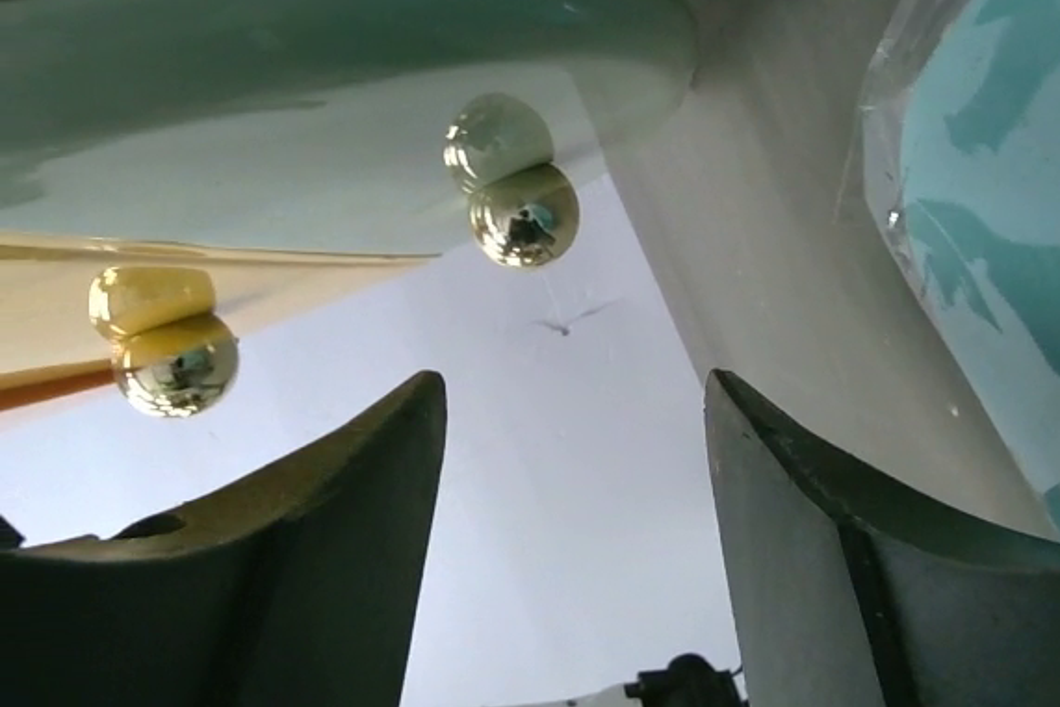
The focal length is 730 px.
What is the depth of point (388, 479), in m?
0.101
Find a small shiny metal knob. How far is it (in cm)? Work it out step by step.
Position in the image: (522, 216)
Edge pixels: (477, 242), (576, 199)
Span in the image = sqrt((576 - 477)**2 + (242 - 199)**2) = 108 px
Actual span ~ 2.2 cm
Depth = focal length * actual span / span in the image = 730 * 2.2 / 108 = 14.9 cm
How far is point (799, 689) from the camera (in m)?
0.085
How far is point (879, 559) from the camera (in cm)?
6.3
